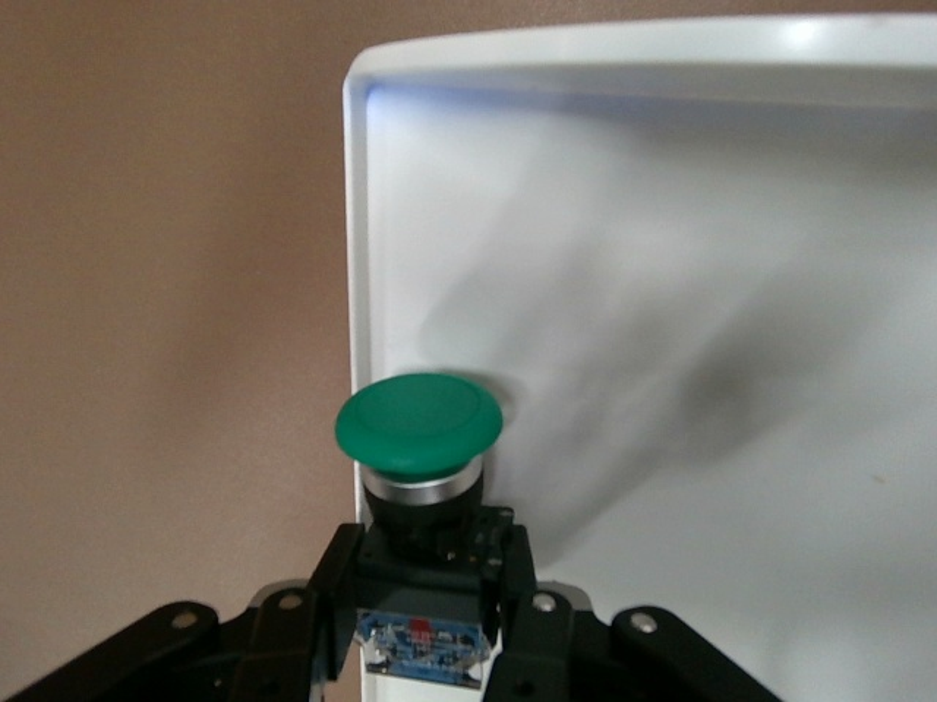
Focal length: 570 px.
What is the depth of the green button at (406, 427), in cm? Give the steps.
Real size ≈ 3.7 cm
Endpoints: (336, 427), (501, 427)
Size in the image = 501 − 336 = 165 px
Depth = focal length × real size ÷ size in the image = 570 × 3.7 ÷ 165 = 12.8 cm
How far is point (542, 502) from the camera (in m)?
0.175
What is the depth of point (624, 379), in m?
0.155
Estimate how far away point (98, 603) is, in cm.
33.0
